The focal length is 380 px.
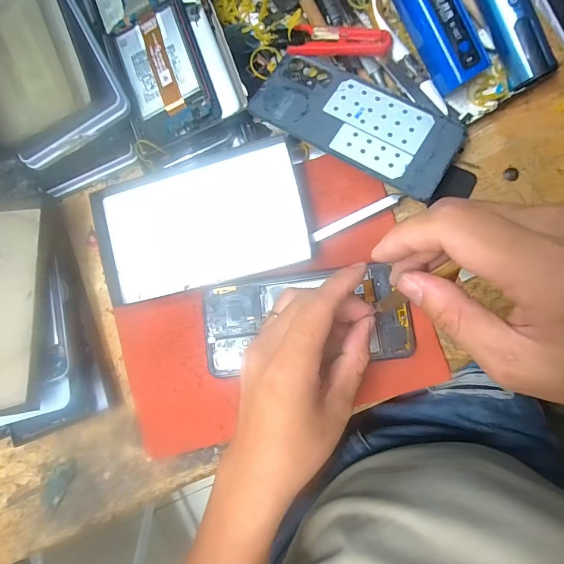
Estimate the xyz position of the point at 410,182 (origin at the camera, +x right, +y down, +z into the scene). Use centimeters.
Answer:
(9.6, -7.4, 28.5)

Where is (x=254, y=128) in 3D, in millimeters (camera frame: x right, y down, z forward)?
(-23, -132, 329)

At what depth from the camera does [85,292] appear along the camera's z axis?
34.7 cm

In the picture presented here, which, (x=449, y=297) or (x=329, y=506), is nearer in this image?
(x=449, y=297)

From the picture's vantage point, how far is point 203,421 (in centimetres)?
31.6

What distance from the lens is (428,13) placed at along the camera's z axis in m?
0.278

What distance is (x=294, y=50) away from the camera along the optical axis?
0.314 m

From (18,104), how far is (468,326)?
35.6 cm

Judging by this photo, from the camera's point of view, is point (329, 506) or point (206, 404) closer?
point (206, 404)

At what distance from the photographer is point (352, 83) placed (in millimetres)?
308

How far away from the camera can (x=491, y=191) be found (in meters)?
0.305

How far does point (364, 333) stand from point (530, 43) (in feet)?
0.797

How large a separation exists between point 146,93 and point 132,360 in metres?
0.226

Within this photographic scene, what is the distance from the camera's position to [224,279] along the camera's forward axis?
326 millimetres

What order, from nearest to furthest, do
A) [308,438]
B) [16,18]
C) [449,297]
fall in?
[449,297] → [308,438] → [16,18]

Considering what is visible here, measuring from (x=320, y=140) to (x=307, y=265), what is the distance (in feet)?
0.321

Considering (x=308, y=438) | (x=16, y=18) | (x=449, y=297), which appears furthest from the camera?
(x=16, y=18)

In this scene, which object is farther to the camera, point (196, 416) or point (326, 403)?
point (196, 416)

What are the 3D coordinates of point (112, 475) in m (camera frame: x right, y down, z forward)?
(-0.145, 0.166, 0.330)

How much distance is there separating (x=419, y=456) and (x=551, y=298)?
11.07 inches

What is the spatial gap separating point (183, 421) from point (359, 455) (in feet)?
0.666

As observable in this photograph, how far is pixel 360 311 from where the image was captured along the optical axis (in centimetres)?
26.2

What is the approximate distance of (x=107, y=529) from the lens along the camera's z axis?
3.371ft
